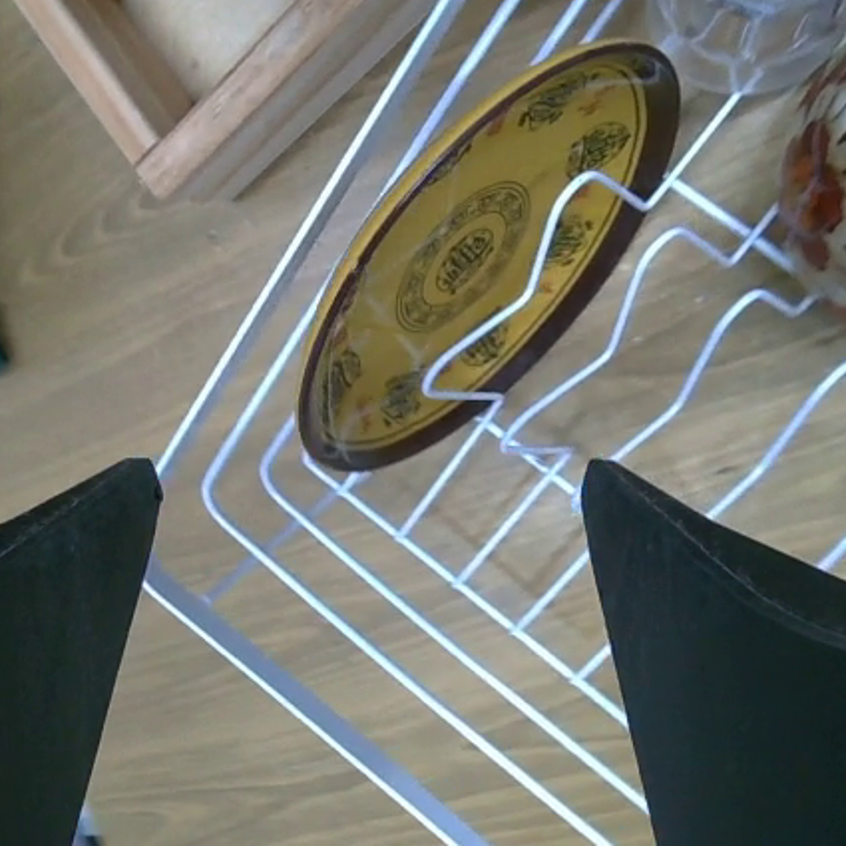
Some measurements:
the yellow patterned plate seen at 442,257 or the rack seen at 707,377 closer to end-of-arm tool ... the yellow patterned plate
